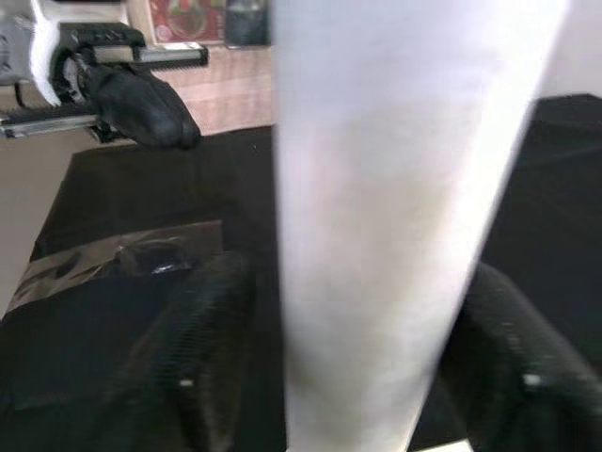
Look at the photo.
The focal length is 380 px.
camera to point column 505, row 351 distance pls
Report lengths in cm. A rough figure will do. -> About 6 centimeters
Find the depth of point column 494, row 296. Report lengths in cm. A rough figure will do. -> About 7 centimeters
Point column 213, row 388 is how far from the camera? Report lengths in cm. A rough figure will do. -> About 6 centimeters
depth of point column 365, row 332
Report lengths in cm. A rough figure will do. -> About 6 centimeters
